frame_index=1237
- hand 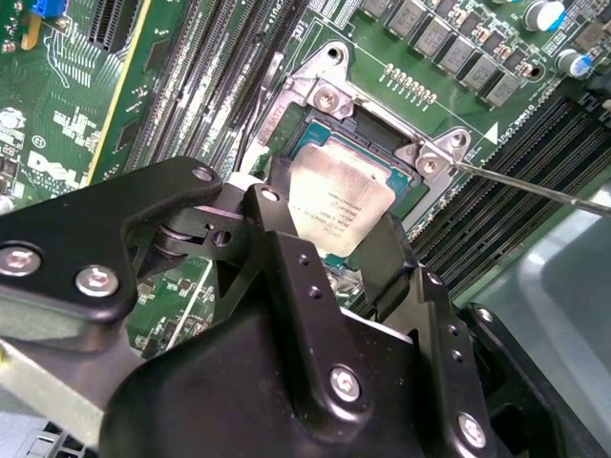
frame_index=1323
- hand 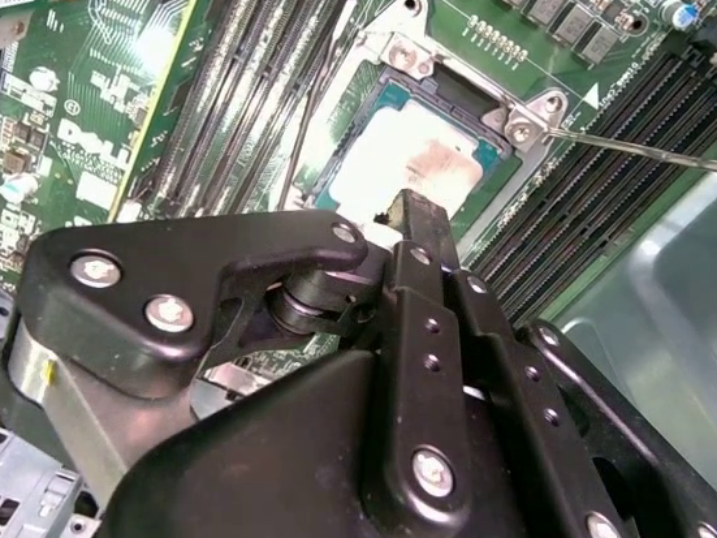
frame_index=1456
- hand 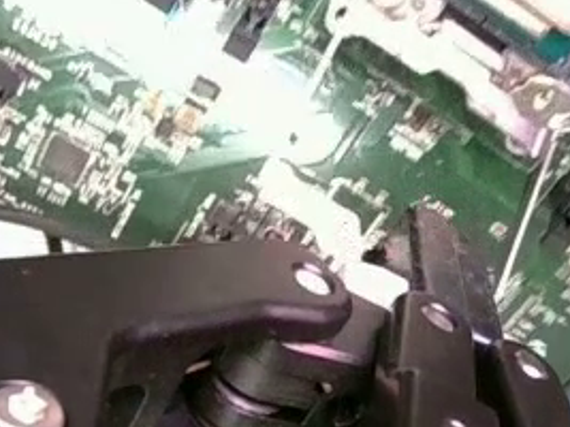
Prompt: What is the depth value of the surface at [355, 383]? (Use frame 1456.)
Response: 0.12 m

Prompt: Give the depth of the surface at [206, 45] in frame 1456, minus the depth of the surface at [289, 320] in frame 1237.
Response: 0.15 m

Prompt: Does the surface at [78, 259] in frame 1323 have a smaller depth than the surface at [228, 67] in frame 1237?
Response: yes

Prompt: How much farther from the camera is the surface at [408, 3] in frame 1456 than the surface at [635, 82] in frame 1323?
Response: 0.05 m

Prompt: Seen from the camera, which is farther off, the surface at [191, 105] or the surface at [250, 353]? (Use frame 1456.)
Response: the surface at [191, 105]

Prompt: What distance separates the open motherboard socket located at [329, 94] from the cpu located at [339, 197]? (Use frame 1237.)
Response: 0.04 m

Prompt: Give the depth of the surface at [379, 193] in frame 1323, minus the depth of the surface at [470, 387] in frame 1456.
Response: 0.08 m

